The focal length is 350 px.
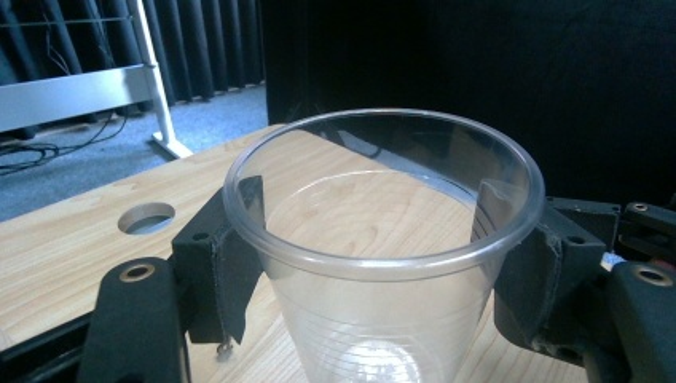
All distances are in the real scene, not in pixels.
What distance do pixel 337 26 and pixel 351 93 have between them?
25.3 cm

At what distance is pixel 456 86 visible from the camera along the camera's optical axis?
3.531 feet

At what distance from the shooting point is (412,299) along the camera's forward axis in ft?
0.21

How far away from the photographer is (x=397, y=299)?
65 millimetres

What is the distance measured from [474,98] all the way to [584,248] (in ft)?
3.58

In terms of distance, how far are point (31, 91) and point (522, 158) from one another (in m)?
1.64

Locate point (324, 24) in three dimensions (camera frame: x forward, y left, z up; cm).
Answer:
(126.0, 4.4, 60.9)

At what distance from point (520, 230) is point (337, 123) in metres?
0.07

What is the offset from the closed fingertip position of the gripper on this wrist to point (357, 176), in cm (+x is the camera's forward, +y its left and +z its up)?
(1.7, 0.3, 1.2)

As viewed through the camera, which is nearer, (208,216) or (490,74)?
(208,216)

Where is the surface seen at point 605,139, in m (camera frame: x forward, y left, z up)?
(0.842, -0.661, 0.127)

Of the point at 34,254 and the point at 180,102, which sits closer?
the point at 34,254

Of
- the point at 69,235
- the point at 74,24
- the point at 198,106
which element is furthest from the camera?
the point at 198,106

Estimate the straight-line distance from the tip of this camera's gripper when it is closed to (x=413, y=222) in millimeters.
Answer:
25

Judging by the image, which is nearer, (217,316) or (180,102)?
(217,316)

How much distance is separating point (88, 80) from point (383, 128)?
1.60 meters

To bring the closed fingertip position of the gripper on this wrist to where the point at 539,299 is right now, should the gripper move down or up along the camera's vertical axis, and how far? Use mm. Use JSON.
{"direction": "down", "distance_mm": 17}

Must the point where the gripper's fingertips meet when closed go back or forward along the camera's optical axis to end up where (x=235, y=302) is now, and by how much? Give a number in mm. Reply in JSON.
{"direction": "back", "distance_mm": 31}

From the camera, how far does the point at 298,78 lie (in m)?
1.36

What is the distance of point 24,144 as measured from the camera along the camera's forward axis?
1.60 metres

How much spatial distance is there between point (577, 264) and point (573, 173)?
1.03 meters

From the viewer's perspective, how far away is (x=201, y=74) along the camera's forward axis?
80.88 inches

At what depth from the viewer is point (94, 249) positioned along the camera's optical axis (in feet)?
0.96

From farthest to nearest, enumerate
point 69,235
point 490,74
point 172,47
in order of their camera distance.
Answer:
point 172,47
point 490,74
point 69,235

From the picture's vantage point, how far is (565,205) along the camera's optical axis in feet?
0.56

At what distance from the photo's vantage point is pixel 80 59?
1.63 m

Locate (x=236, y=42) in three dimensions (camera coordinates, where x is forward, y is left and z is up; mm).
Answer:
(2129, 617, 921)
